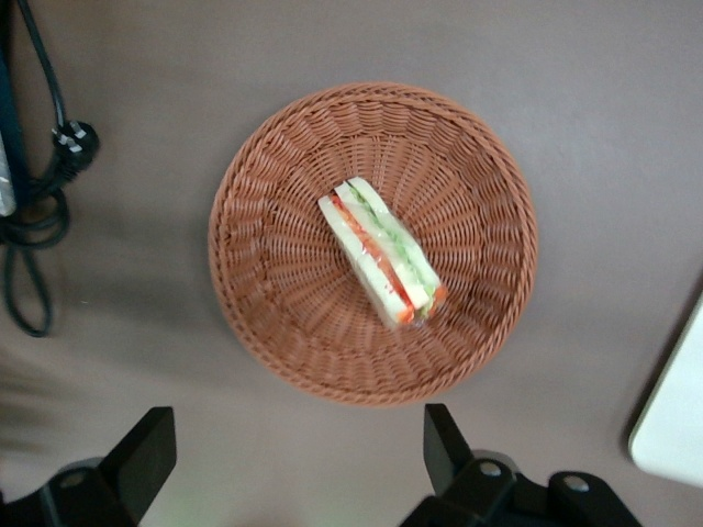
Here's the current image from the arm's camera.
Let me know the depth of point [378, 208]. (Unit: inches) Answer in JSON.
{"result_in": 14.4}
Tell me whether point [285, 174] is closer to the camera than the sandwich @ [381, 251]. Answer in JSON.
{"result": false}
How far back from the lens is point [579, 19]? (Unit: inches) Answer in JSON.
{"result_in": 15.0}
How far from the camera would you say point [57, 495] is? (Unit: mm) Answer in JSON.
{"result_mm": 95}
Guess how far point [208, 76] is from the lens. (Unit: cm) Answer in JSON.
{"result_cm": 39.7}
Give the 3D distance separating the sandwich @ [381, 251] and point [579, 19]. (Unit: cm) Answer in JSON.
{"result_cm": 28.3}
